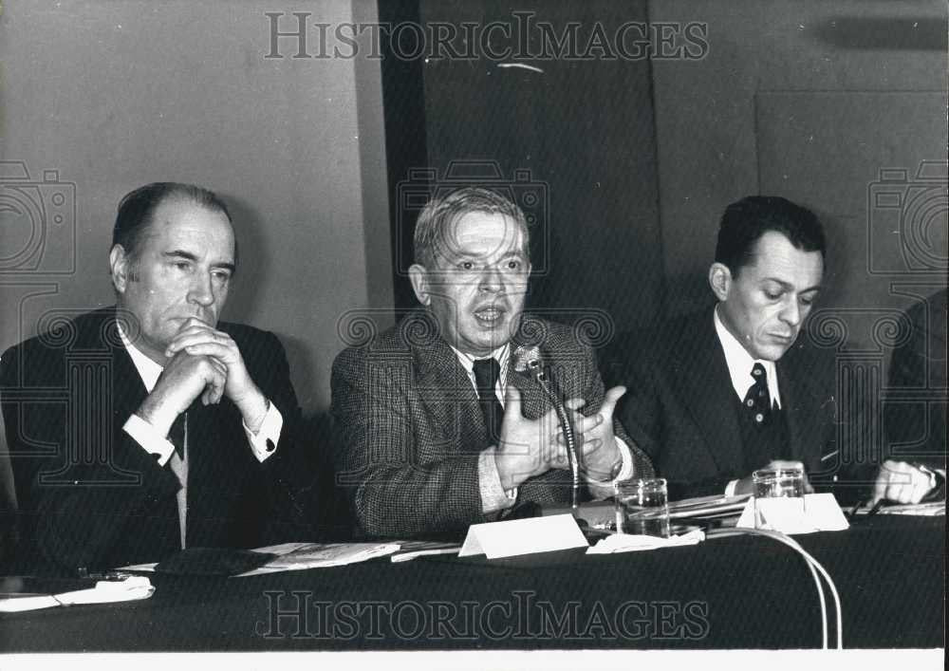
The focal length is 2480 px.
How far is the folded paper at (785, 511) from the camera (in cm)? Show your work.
Edges: (736, 524), (845, 514)
Physical span ≈ 15.0 cm
Span in the image = √((845 − 736)² + (524 − 514)²) = 109 px
Distance from the camera = focal length × physical span ÷ span in the image = 2480 × 15.0 ÷ 109 = 341.3 cm
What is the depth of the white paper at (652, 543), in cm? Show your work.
Edges: (588, 547), (705, 538)
Physical span ≈ 15.4 cm
Span in the image = √((705 − 588)² + (547 − 538)²) = 117 px
Distance from the camera = focal length × physical span ÷ span in the image = 2480 × 15.4 ÷ 117 = 326.4 cm
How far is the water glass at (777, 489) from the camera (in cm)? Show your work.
Edges: (763, 469), (762, 526)
Physical span ≈ 8.2 cm
Span in the image = √((763 − 762)² + (526 − 469)²) = 57 px
Distance from the camera = focal length × physical span ÷ span in the image = 2480 × 8.2 ÷ 57 = 356.8 cm
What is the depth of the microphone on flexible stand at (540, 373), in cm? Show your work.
Edges: (518, 344), (580, 494)
Physical span ≈ 23.3 cm
Span in the image = √((580 − 518)² + (494 − 344)²) = 162 px
Distance from the camera = focal length × physical span ÷ span in the image = 2480 × 23.3 ÷ 162 = 356.7 cm
